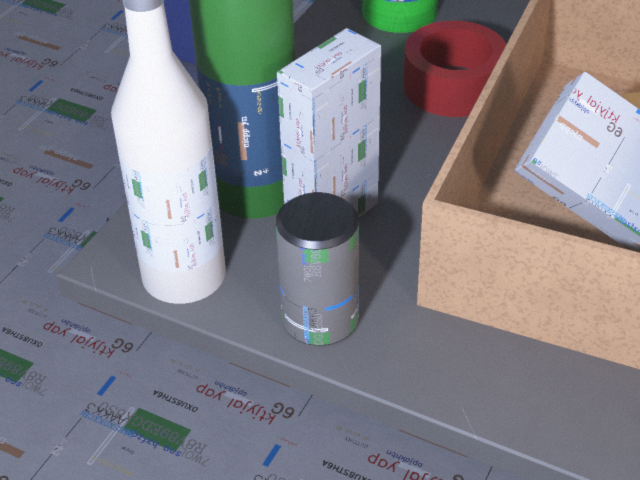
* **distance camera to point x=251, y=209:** 106.8 cm.
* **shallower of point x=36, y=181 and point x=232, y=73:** Point x=232, y=73.
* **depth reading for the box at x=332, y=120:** 96.1 cm.
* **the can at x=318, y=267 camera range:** 89.0 cm.
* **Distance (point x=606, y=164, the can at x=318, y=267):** 25.4 cm.
